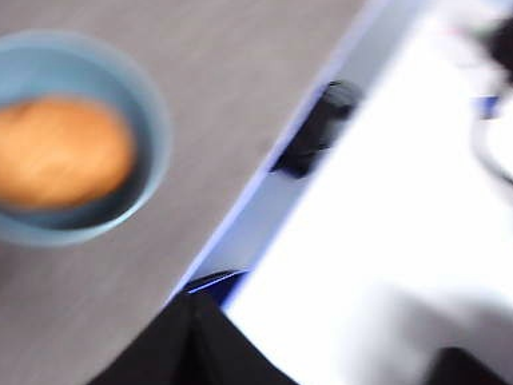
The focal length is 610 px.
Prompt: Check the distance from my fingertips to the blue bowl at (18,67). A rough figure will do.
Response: 26 cm from the fingertips.

